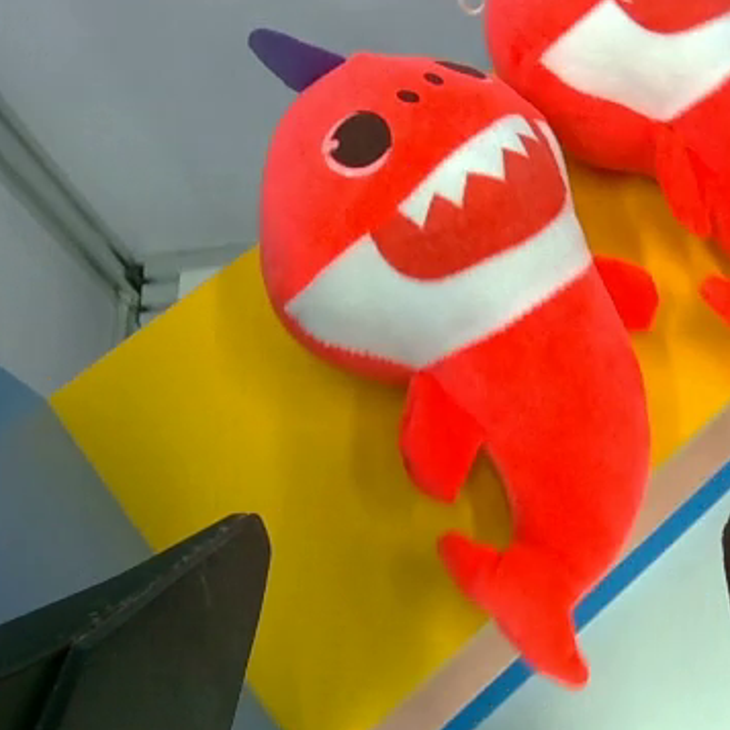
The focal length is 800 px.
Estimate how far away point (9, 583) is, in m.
0.181
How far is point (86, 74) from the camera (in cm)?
54.6
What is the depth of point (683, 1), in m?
0.287
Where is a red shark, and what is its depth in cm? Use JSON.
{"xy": [428, 260], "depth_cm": 24.9}
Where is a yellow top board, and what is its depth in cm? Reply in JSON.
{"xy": [211, 418], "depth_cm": 33.5}
